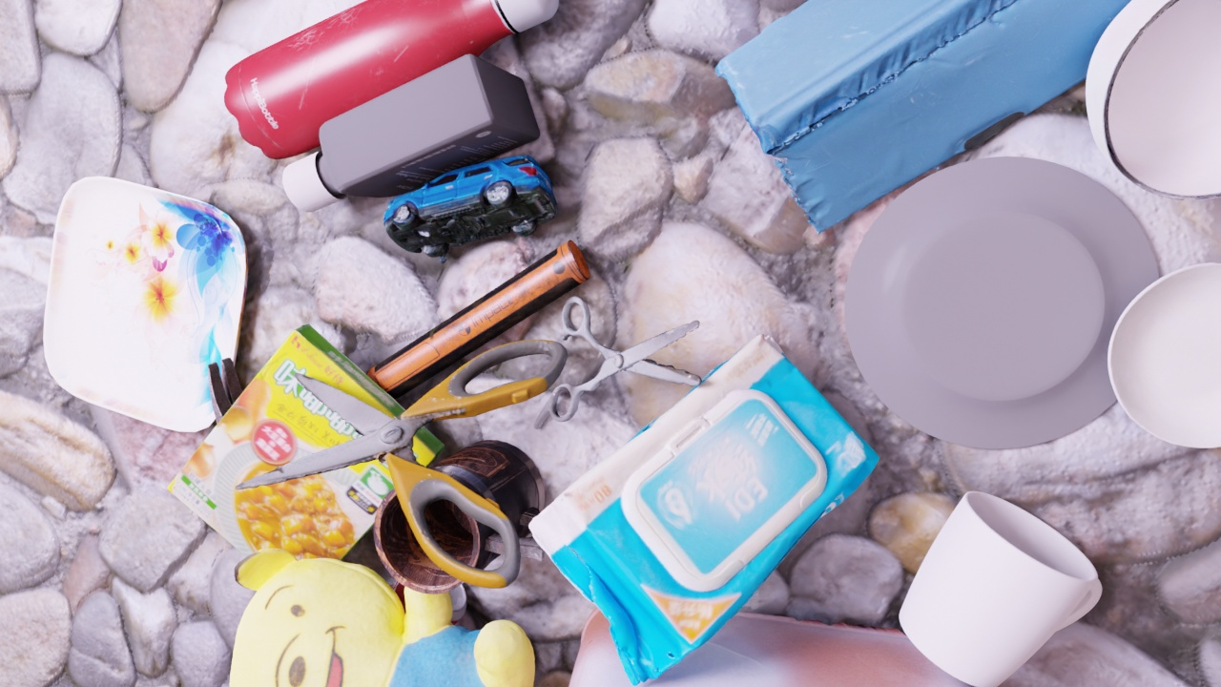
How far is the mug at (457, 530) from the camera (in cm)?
59.2
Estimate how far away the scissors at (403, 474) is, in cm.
54.4
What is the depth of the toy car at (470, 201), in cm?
60.3
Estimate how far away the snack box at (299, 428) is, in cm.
63.2
